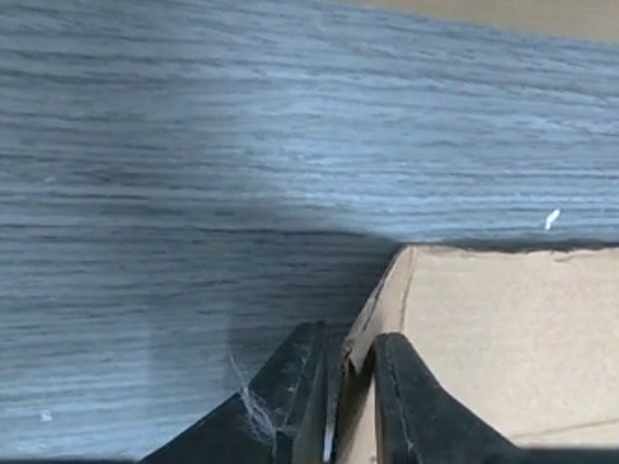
**Question:** Measure the straight-line distance from pixel (498, 312) to pixel (10, 403). [mm]
**Answer:** 122

**Question:** Measure the straight-line distance from pixel (19, 6) to pixel (401, 442). [mm]
**Answer:** 96

**Question:** Measure the straight-line distance from pixel (588, 463) to pixel (461, 261). [mm]
**Answer:** 150

**Question:** Which is nearer to the camera, would you say: pixel (19, 6) or pixel (498, 312)?
**Answer:** pixel (19, 6)

**Question:** What's the depth to pixel (110, 15)? [mm]
**Answer:** 133

**Question:** What distance separates pixel (461, 261) from the camera? [mm]
**Answer:** 182

**Question:** Distance of pixel (10, 403) from the lens? [mm]
**Answer:** 148

**Question:** Depth to pixel (588, 463), please. [mm]
**Answer:** 34

